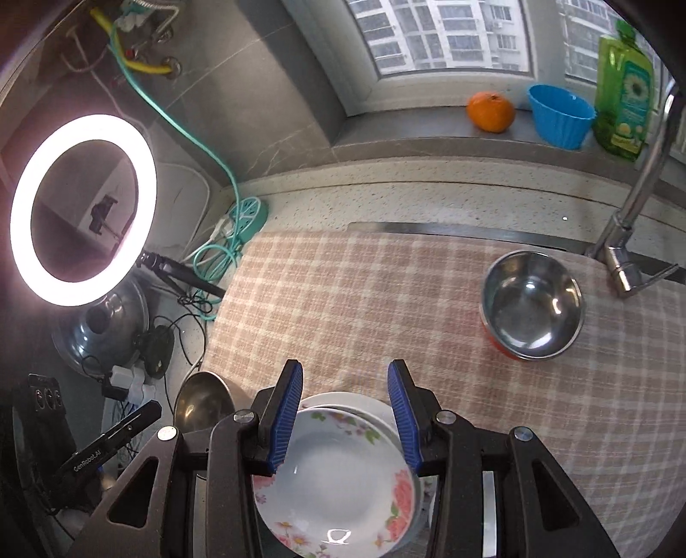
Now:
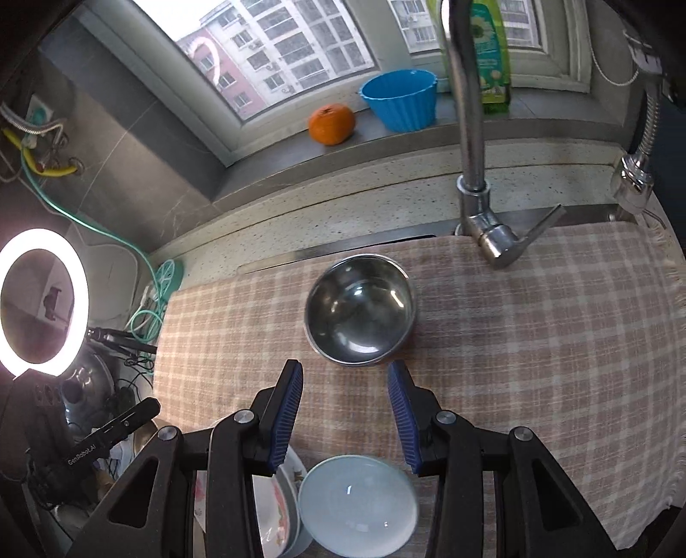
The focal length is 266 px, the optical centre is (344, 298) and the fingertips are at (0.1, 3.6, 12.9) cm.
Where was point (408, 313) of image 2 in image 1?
[565, 322]
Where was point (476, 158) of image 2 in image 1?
[638, 203]
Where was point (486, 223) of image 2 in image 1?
[622, 258]
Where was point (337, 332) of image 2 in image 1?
[498, 321]
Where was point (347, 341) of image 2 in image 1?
[506, 332]
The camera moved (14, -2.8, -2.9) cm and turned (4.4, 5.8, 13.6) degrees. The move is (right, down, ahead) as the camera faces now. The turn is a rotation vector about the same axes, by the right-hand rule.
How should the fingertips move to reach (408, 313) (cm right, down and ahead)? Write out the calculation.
Same point in image 1: (565, 322)
Lens distortion: too large to triangulate
Estimated depth: about 23.5 cm
Right of the camera: about 5.8 cm
Down from the camera: about 1.4 cm
From the fingertips = (right, down, depth) - fingertips = (5.8, 1.4, 23.5) - (0.1, 3.6, 12.9) = (5.7, -2.2, 10.6) cm
Would closing now pinch that exact spot? no
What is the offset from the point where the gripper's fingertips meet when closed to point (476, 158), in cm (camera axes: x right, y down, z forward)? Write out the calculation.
Same point in image 1: (638, 203)
Lens distortion: too large to triangulate
Estimated depth: about 18.9 cm
Right of the camera: about 11.6 cm
Down from the camera: about -12.3 cm
From the fingertips = (right, down, depth) - fingertips = (11.6, -12.3, 18.9) - (0.1, 3.6, 12.9) = (11.5, -15.9, 6.0) cm
Would closing now pinch that exact spot? no
